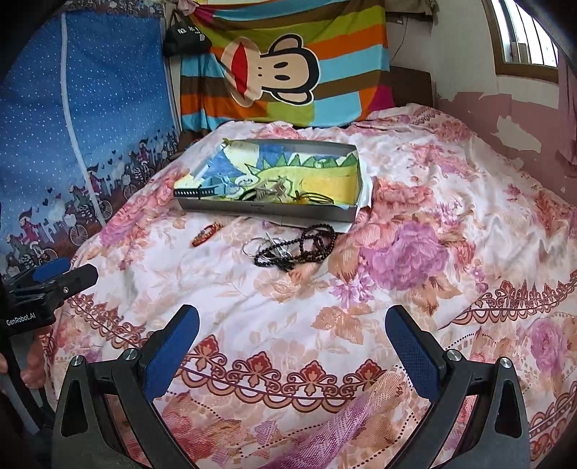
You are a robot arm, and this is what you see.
Estimate the true distance between the point at 226,393 and the point at 198,350.
A) 8.9 centimeters
B) 34.4 centimeters
C) 4.5 centimeters
D) 17.5 centimeters
C) 4.5 centimeters
How far is the point at 226,393 from me, looking through this camera?
A) 15.1 centimeters
B) 9.1 centimeters
A) 15.1 centimeters
How far is the point at 175,124 to the point at 153,323?
A) 48.8 centimeters
B) 149.3 centimeters
C) 85.3 centimeters
B) 149.3 centimeters
